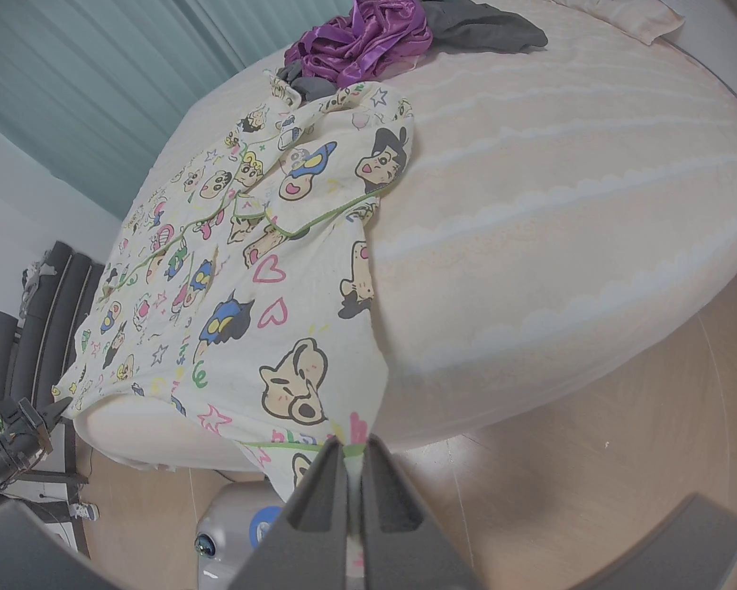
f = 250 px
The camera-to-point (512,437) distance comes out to 434 mm.
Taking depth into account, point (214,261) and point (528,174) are 274 mm apart.
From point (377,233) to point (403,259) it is 30 mm.
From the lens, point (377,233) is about 174 mm away.
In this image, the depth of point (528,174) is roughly 161 mm.
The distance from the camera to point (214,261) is 200 mm.
